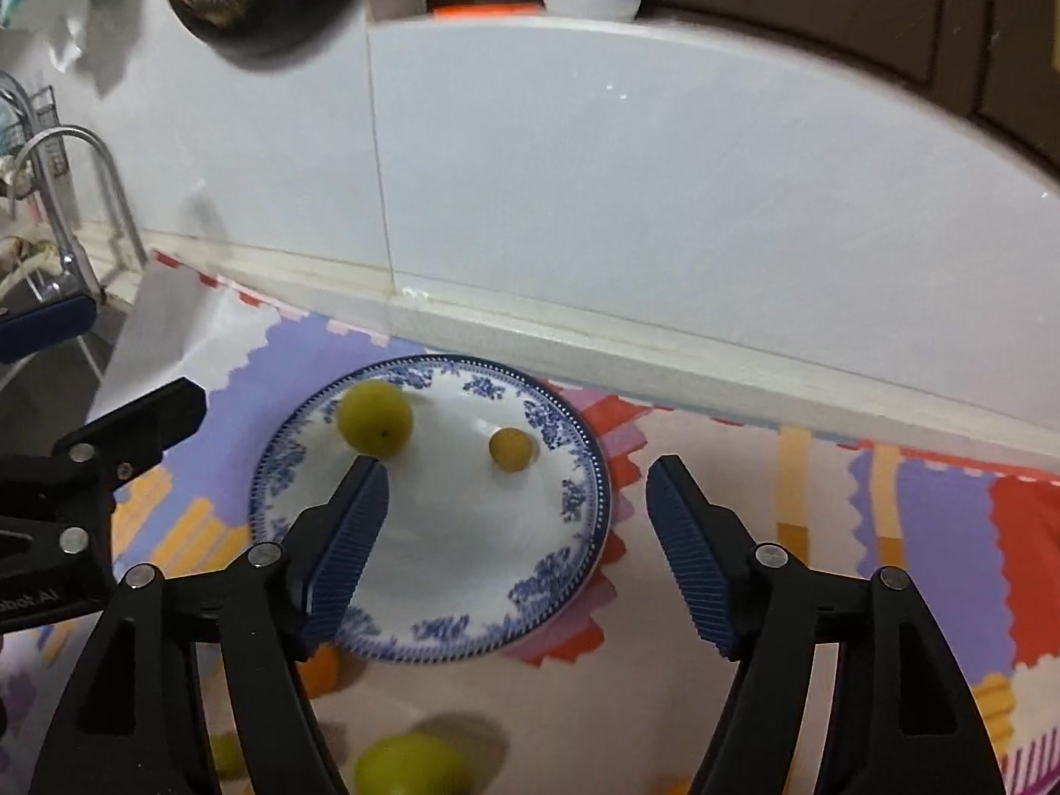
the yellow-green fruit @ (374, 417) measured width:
5 cm
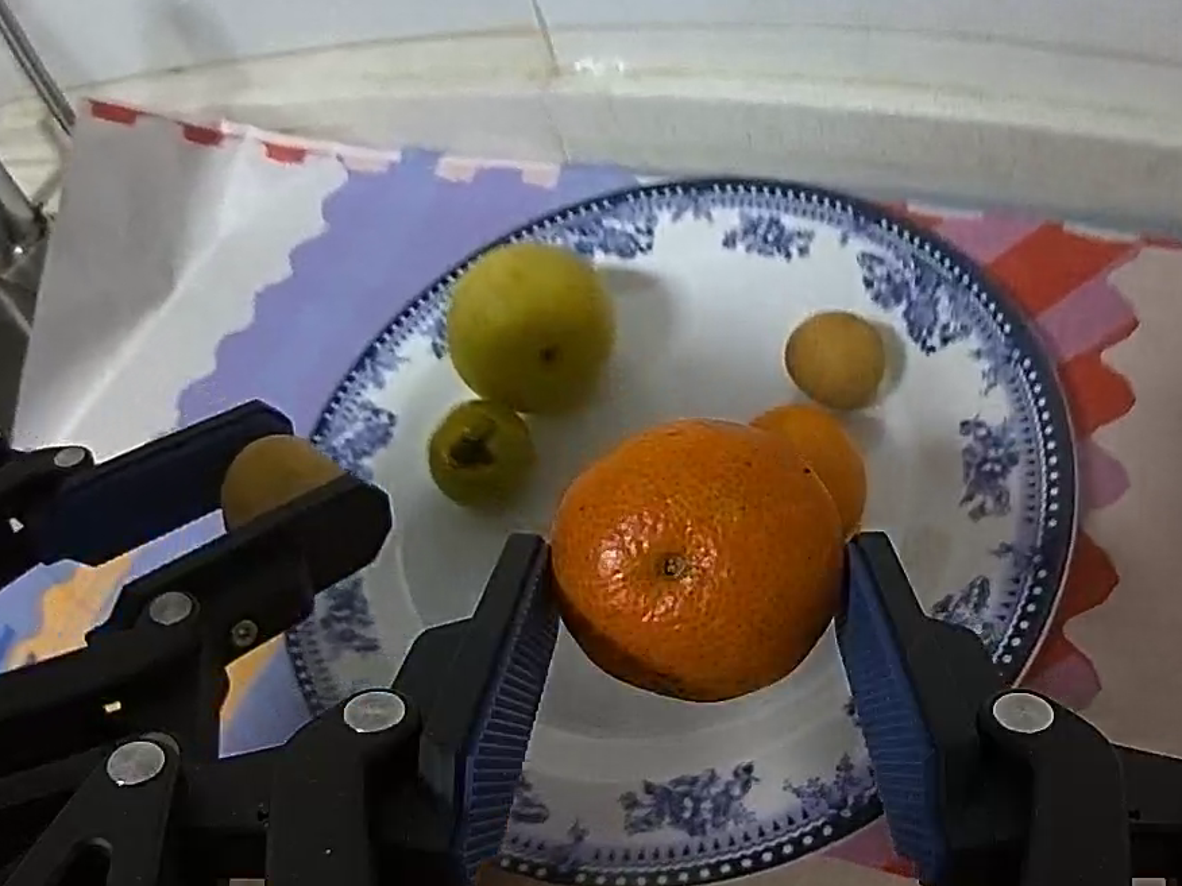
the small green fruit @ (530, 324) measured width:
5 cm
